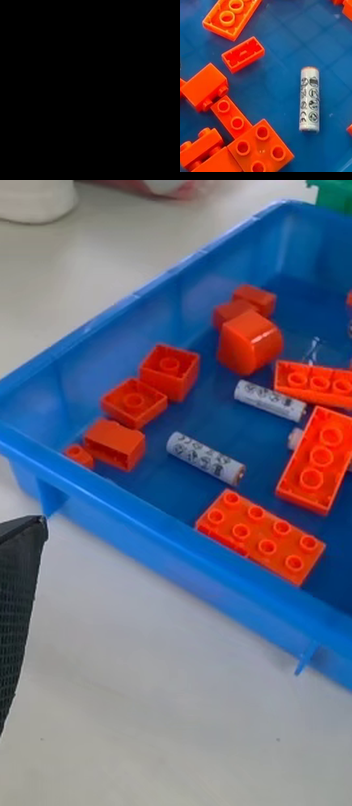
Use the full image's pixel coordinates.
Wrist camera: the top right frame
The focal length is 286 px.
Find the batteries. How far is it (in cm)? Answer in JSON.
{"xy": [311, 98], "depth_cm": 19.2}
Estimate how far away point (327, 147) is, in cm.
18.5
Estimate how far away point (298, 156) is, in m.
0.184
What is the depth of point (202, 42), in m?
0.231
